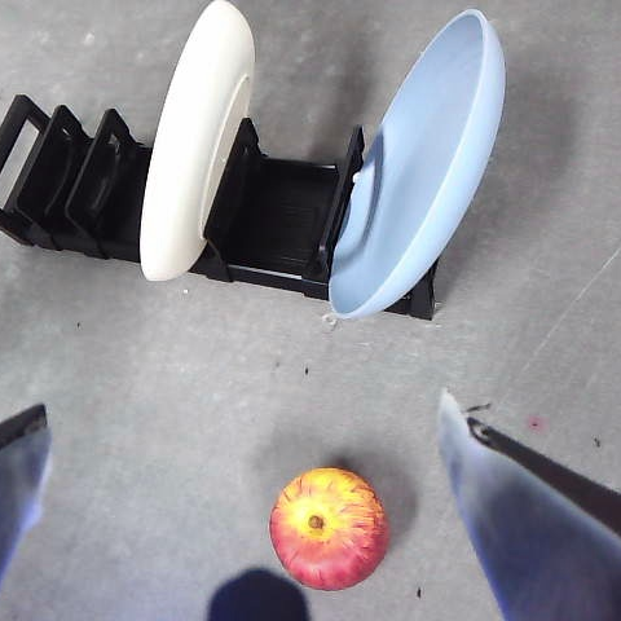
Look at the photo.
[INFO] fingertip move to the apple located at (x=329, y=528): Right: 0.047 m, then down: 0.174 m, then forward: 0.159 m.
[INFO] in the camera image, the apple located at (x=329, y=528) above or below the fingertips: Below.
